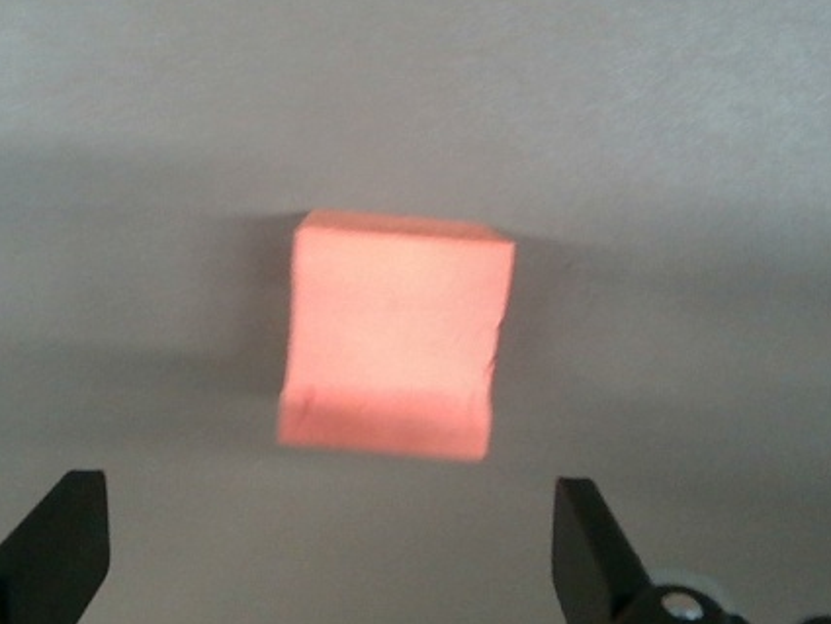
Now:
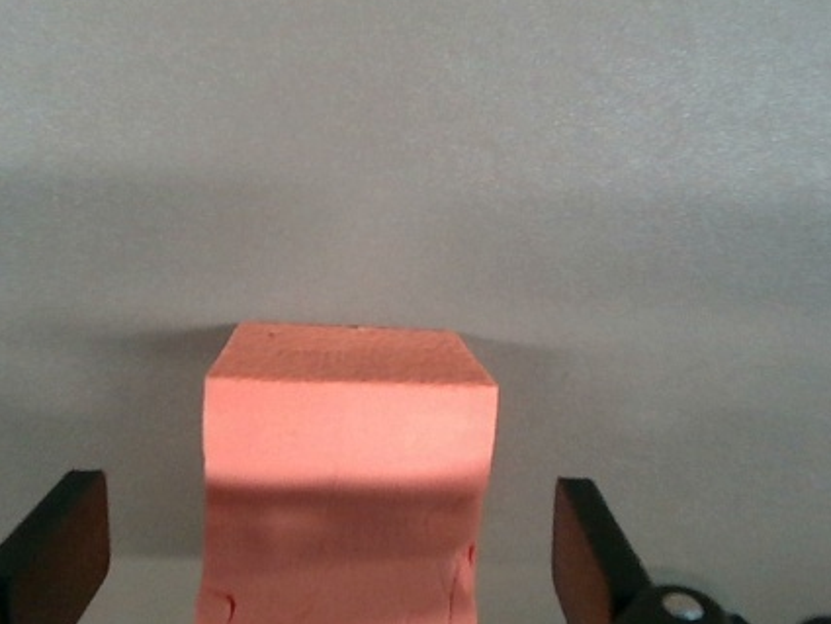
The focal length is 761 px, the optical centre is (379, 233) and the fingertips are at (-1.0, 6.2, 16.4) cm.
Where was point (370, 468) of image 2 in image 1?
[416, 301]
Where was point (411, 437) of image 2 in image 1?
[448, 279]
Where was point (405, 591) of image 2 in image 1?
[438, 394]
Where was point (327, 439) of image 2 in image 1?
[383, 279]
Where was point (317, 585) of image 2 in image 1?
[372, 386]
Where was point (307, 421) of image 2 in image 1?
[370, 265]
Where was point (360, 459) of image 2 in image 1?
[408, 295]
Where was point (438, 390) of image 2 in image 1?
[469, 245]
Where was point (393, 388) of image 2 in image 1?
[434, 243]
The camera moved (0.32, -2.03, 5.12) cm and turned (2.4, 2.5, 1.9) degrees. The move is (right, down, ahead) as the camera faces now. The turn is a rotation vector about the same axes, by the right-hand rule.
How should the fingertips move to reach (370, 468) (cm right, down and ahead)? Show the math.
Match in image 1: (416, 301)
Lens distortion: small
Without the rotation = (416, 301) rotated by (-2.4, -2.5, -1.9) degrees = (386, 332)
Disparity in y = 332 - 468 = -136 px
Pixels from centre = 332 - 233 = 99 px
Depth = (focal length * move down - pixels from centre * move ahead) / disparity = (761 * (-2.03) - 99 * 5.12) / (-136) = (-1544.83 - 506.88) / (-136) = -2051.71 / (-136) = 15.1 cm
Right of the camera = (x - centre x) * depth / focal length = (370 - 379) * 15.1 / 761 = -0.2 cm
Down from the camera = (y - centre y) * depth / focal length = (468 - 233) * 15.1 / 761 = 4.7 cm
From the fingertips = (right, down, depth) - fingertips = (-0.2, 4.7, 15.1) - (-1.0, 6.2, 16.4) = (0.8, -1.5, -1.3) cm
Between the fingers? maybe
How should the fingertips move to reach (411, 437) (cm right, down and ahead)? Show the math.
Match in image 1: (448, 279)
Lens distortion: small
Without the rotation = (448, 279) rotated by (-2.4, -2.5, -1.9) degrees = (417, 309)
Disparity in y = 309 - 437 = -128 px
Pixels from centre = 309 - 233 = 76 px
Depth = (focal length * move down - pixels from centre * move ahead) / disparity = (761 * (-2.03) - 76 * 5.12) / (-128) = (-1544.83 - 389.12) / (-128) = -1933.95 / (-128) = 15.1 cm
Right of the camera = (x - centre x) * depth / focal length = (411 - 379) * 15.1 / 761 = 0.6 cm
Down from the camera = (y - centre y) * depth / focal length = (437 - 233) * 15.1 / 761 = 4.0 cm
From the fingertips = (right, down, depth) - fingertips = (0.6, 4.0, 15.1) - (-1.0, 6.2, 16.4) = (1.6, -2.2, -1.3) cm
Between the fingers? no
